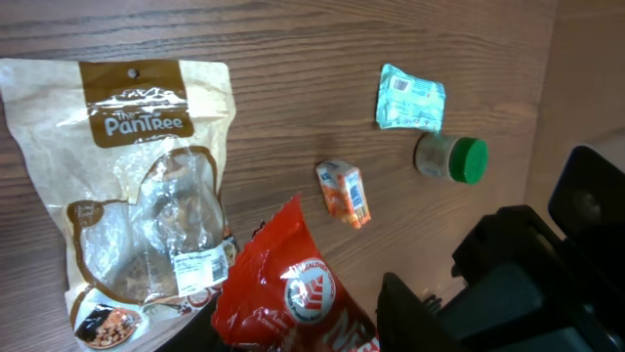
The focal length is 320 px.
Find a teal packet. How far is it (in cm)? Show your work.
Position in the image: (411, 97)
Endpoints: (408, 127), (414, 76)
Span in pixels = √((414 - 408)² + (127 - 76)²) = 51 px
Actual span ≈ 6.8 cm
Depth = focal length · actual span / span in pixels = 320 · 6.8 / 51 = 42.7 cm
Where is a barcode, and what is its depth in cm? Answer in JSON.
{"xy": [218, 263], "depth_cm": 29.4}
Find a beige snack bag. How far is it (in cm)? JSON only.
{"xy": [118, 123], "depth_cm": 23.0}
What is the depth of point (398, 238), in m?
0.520
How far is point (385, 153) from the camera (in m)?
0.453
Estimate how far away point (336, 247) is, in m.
0.432
